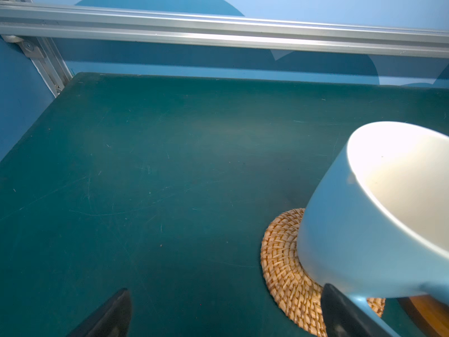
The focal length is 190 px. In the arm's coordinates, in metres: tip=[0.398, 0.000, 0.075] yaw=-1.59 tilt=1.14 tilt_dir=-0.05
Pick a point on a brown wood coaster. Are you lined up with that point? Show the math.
Brown wood coaster: at (296, 293)
Spot straight below the gripper: (221, 300)
Offset right in the image ≈ 0.058 m
Offset up in the image ≈ 0.004 m
Image right, in the arm's axes = (cos(yaw), sin(yaw)) = (cos(-1.59), sin(-1.59)) = (-0.019, -1.000)
Image up, in the arm's axes = (-sin(yaw), cos(yaw)) = (1.000, -0.019)
Move = offset right * image right + offset up * image up = 0.058 * (-0.019, -1.000) + 0.004 * (1.000, -0.019) = (0.003, -0.058) m
New position = tip + move = (0.398, 0.000) + (0.003, -0.058) = (0.401, -0.058) m
Distance to move = sqrt(0.003^2 + (-0.058)^2) = 0.058 m
Lined up (within 0.02 m)? 0.058 >= 0.02, so no
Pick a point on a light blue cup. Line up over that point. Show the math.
Light blue cup: at (397, 234)
Spot straight below the gripper: (221, 300)
Offset right in the image ≈ 0.059 m
Offset up in the image ≈ 0.006 m
Image right, in the arm's axes = (cos(yaw), sin(yaw)) = (cos(-1.59), sin(-1.59)) = (-0.019, -1.000)
Image up, in the arm's axes = (-sin(yaw), cos(yaw)) = (1.000, -0.019)
Move = offset right * image right + offset up * image up = 0.059 * (-0.019, -1.000) + 0.006 * (1.000, -0.019) = (0.005, -0.059) m
New position = tip + move = (0.398, 0.000) + (0.005, -0.059) = (0.403, -0.059) m
Distance to move = sqrt(0.005^2 + (-0.059)^2) = 0.059 m
Lined up before the move (within 0.02 m)? 0.059 >= 0.02, so no
